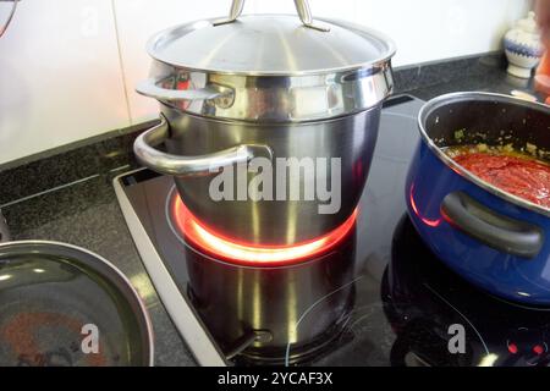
Quick check: width of the ceramic jar with lid @ column 523, row 47 (millimeters)? Format: JSON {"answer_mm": 75}
Which is more close to camera, the blue pot handle @ column 491, row 226 or the ceramic jar with lid @ column 523, row 47? Format: JSON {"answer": "blue pot handle"}
I'd like the distance from the camera to the stainless steel pot lid @ column 270, row 47. In millimeters, please. Format: JSON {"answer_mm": 560}
